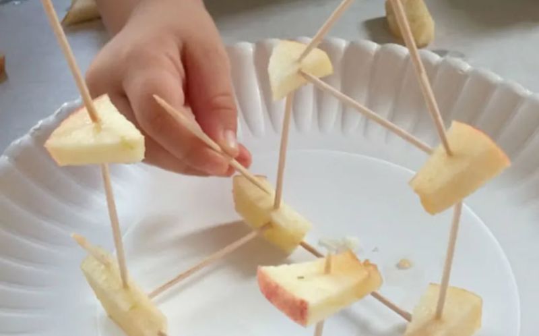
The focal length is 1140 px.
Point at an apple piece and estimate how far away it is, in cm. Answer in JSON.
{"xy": [318, 286], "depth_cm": 33.4}
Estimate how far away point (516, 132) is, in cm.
45.8
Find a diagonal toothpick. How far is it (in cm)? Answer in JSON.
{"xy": [368, 112], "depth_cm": 34.9}
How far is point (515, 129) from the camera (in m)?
0.459
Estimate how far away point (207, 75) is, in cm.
44.4
